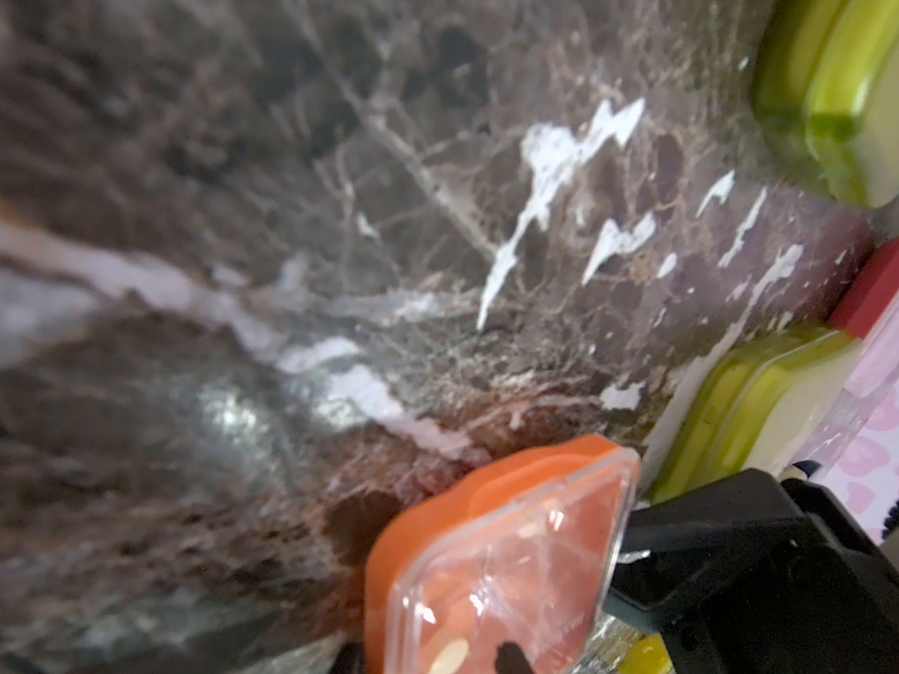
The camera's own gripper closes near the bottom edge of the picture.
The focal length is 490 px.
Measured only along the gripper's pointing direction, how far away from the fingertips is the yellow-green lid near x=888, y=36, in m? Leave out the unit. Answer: 0.036
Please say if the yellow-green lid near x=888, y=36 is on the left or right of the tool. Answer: right
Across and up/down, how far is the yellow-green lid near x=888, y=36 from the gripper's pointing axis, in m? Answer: 0.078 right, 0.101 up
